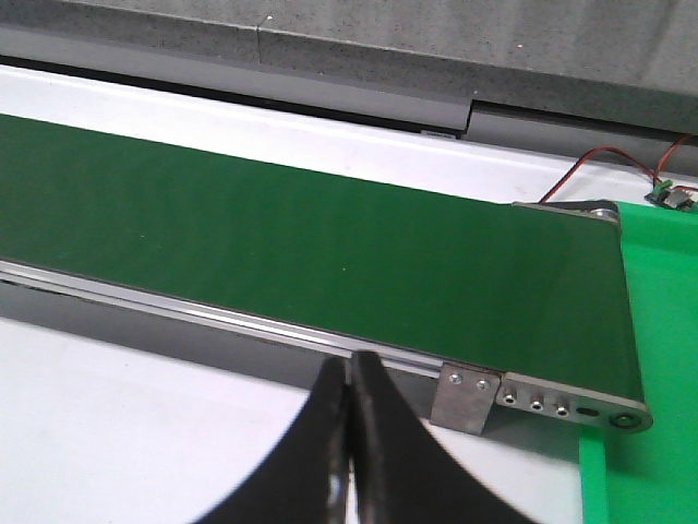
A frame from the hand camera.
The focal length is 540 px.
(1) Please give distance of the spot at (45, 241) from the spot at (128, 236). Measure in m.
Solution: Roughly 0.05 m.
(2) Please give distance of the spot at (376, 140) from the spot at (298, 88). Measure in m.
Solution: Roughly 0.10 m.
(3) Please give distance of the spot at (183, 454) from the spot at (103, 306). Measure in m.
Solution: Roughly 0.11 m.
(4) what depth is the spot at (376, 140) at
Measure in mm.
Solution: 582 mm from the camera.
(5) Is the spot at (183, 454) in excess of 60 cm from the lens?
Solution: no
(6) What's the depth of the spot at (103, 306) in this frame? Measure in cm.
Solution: The spot at (103, 306) sits about 36 cm away.
